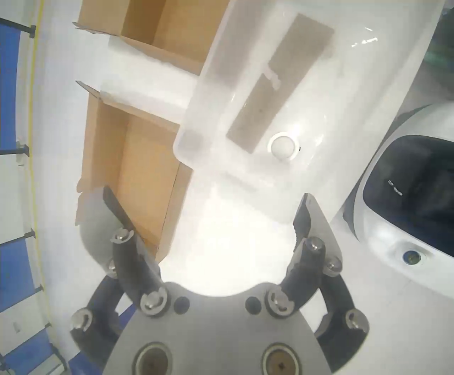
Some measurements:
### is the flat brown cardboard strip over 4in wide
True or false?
False.

